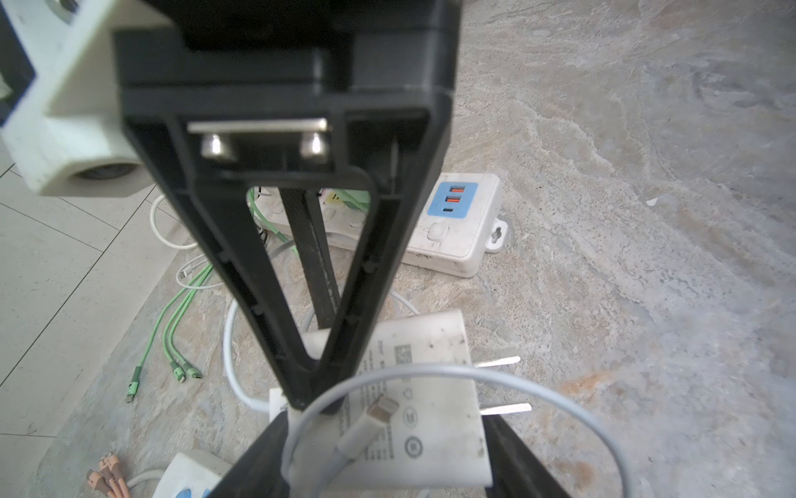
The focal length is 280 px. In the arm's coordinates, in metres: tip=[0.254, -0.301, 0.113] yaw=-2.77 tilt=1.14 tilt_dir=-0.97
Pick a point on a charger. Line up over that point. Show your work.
Charger: at (435, 426)
Where the gripper would land: (382, 425)
Error right in the picture: about 0.021 m
Error up in the picture: about -0.003 m
Picture right, in the arm's axes = (cos(yaw), sin(yaw)) = (cos(-2.77), sin(-2.77)) = (-0.932, -0.363)
Picture up, in the arm's axes = (-sin(yaw), cos(yaw)) = (0.363, -0.932)
Move = error right * picture right + error up * picture up = 0.021 * (-0.932, -0.363) + (-0.003) * (0.363, -0.932) = (-0.021, -0.005) m
New position = tip + move = (0.254, -0.301) + (-0.021, -0.005) = (0.233, -0.306) m
Length of the move = sqrt((-0.021)^2 + (-0.005)^2) = 0.022 m
Already lined up (within 0.02 m)? 0.022 >= 0.02, so no
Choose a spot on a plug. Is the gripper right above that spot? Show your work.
Plug: at (413, 413)
Where the gripper would land: (382, 425)
Error right in the picture: about 0.017 m
Error up in the picture: about 0.000 m
Picture right, in the arm's axes = (cos(yaw), sin(yaw)) = (cos(-2.77), sin(-2.77)) = (-0.932, -0.363)
Picture up, in the arm's axes = (-sin(yaw), cos(yaw)) = (0.363, -0.932)
Move = error right * picture right + error up * picture up = 0.017 * (-0.932, -0.363) + 0.000 * (0.363, -0.932) = (-0.016, -0.006) m
New position = tip + move = (0.254, -0.301) + (-0.016, -0.006) = (0.238, -0.307) m
Length of the move = sqrt((-0.016)^2 + (-0.006)^2) = 0.017 m
Lined up (within 0.02 m)? 0.017 < 0.02, so yes
